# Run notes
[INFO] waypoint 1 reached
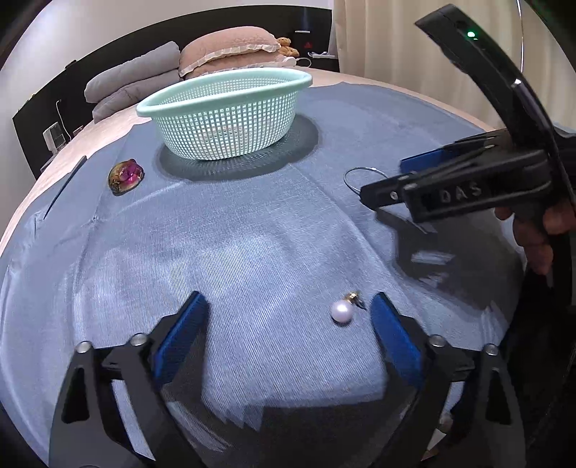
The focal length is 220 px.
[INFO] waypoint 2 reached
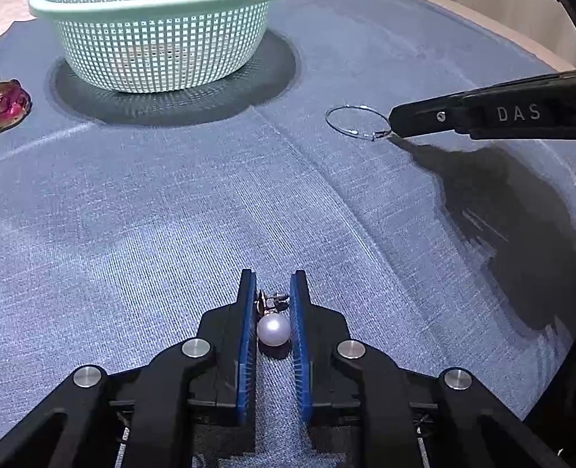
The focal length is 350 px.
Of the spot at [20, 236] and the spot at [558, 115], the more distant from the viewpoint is the spot at [20, 236].
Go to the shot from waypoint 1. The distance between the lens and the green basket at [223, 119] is 16.8 cm.
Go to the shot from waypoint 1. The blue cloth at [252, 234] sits 14.3 cm from the camera.
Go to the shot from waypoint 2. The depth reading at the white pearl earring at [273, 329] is 11.5 cm.
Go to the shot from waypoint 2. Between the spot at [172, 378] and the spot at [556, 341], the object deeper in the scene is the spot at [556, 341].
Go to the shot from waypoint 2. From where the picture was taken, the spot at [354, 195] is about 17.3 cm away.
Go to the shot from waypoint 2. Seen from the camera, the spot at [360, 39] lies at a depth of 31.8 cm.
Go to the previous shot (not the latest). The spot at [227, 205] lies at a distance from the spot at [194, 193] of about 4.1 cm.
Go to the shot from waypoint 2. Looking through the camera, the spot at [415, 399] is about 6.8 cm away.
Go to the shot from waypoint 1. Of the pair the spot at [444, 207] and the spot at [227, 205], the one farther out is the spot at [227, 205].
